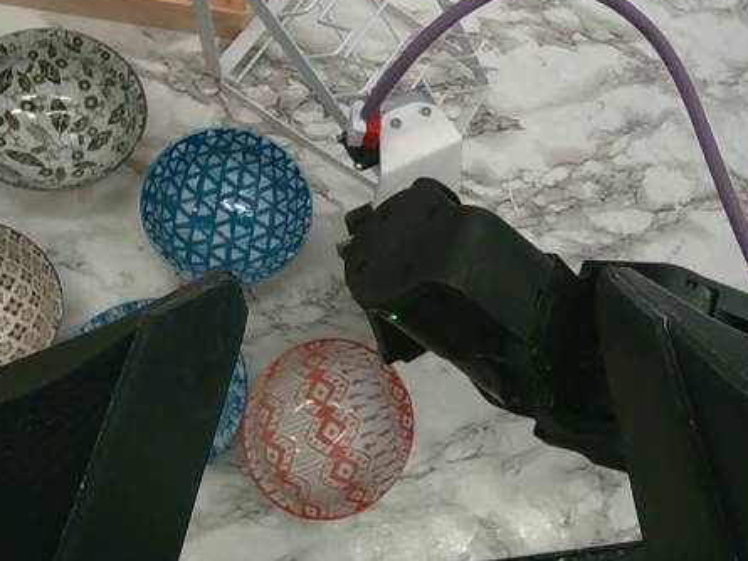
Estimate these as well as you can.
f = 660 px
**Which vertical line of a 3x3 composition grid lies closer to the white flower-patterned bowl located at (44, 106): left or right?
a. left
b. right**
a. left

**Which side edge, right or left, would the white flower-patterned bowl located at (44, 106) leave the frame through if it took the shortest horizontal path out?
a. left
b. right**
a. left

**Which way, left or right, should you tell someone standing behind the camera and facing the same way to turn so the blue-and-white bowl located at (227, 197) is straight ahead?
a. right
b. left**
b. left

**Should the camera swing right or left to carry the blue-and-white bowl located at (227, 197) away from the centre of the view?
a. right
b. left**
a. right

